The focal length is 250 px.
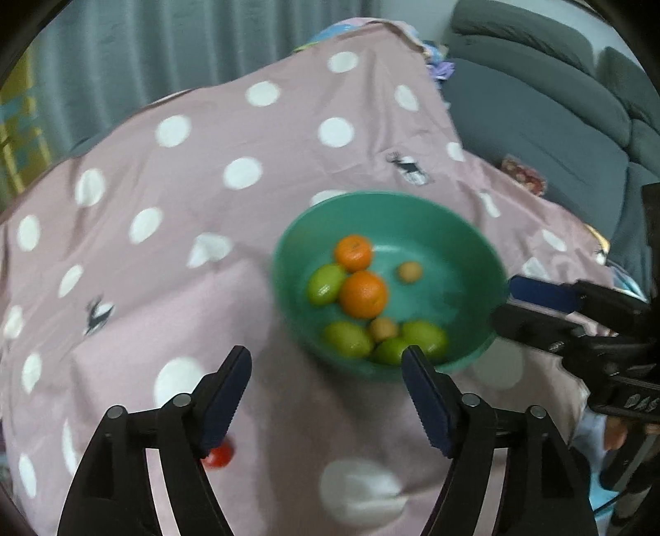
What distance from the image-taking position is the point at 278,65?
405 millimetres

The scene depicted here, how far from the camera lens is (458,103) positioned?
491 mm

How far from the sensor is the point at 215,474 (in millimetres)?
154

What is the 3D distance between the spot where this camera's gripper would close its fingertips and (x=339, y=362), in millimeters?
24

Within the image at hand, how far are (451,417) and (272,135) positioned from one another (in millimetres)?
509

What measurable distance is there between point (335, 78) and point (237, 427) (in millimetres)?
616

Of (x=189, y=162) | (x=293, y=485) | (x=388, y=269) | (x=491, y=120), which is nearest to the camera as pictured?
(x=293, y=485)

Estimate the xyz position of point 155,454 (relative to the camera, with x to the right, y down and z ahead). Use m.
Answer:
(-0.164, 0.164, 0.157)

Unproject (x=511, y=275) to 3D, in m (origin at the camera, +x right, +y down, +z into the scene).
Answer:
(0.263, -0.009, 0.296)

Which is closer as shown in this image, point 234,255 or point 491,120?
point 234,255

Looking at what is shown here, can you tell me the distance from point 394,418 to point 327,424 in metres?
0.060

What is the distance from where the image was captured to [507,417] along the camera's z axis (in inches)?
2.38

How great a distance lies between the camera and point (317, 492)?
0.147 m

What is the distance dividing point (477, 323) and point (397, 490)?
0.158 meters

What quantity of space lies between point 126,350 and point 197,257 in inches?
5.77

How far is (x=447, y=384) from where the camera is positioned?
79 millimetres

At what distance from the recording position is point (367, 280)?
0.231 m

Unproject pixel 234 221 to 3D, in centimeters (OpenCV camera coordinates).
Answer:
(-14.0, -9.0, 35.4)

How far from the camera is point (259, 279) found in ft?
0.813

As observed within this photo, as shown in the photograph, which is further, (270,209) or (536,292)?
(270,209)

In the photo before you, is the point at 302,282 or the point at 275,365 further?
the point at 302,282

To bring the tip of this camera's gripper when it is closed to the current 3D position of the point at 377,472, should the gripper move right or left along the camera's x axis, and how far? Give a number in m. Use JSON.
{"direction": "right", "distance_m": 0.034}

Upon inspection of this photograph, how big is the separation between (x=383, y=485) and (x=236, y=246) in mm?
308

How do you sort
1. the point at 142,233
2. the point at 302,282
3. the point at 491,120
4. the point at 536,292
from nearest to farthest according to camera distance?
the point at 536,292 < the point at 302,282 < the point at 142,233 < the point at 491,120

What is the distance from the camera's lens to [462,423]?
6.2 cm

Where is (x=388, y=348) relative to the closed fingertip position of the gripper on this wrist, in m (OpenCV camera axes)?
(0.049, 0.018, 0.063)

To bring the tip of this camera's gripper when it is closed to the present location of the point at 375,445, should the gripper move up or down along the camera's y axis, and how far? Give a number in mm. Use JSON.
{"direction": "down", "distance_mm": 82}
